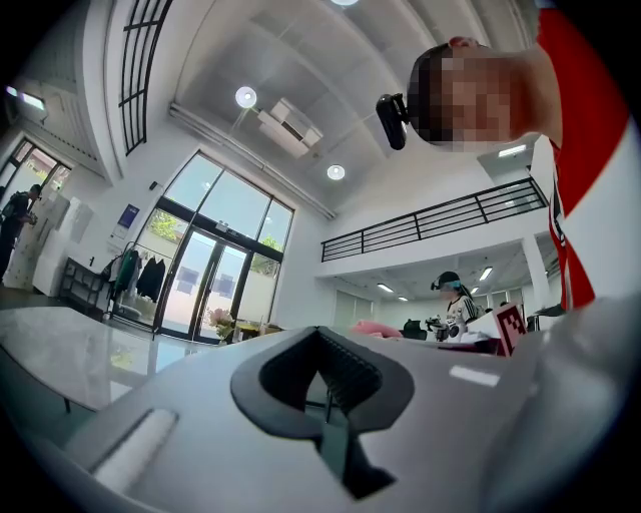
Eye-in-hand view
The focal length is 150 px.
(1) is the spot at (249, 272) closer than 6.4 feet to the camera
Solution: No
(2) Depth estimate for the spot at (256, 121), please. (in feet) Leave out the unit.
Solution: 11.1
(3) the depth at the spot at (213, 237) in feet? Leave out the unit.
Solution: 10.6
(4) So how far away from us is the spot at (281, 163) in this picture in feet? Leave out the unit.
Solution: 14.9
